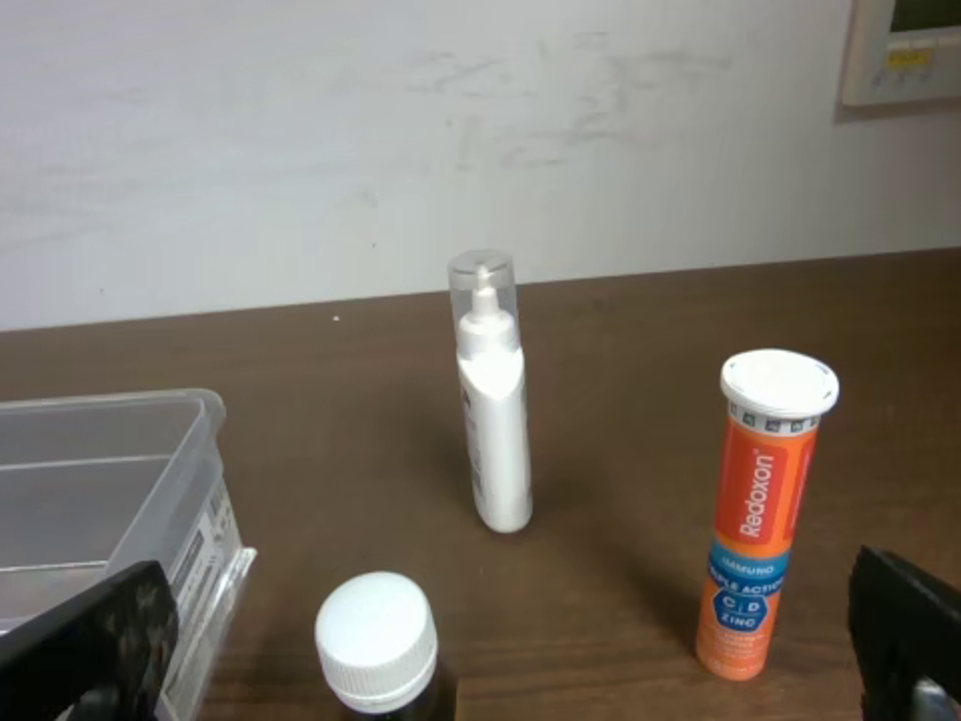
Checking: how far is the bottle near (391, 683) from my camera right now? (in cm) No need to be exact.
Answer:
16 cm
Looking at the gripper, is the container near (777, 383) off to its left or its right?
Answer:
right
how much sideways and how much vertical for the gripper to target the bottle near (391, 683)
(in cm) No need to be exact.
Answer:
left 2 cm, down 7 cm
What's the along-axis gap between the gripper tips and the container near (777, 383)? (in cm) No need to be exact.
Answer:
11 cm
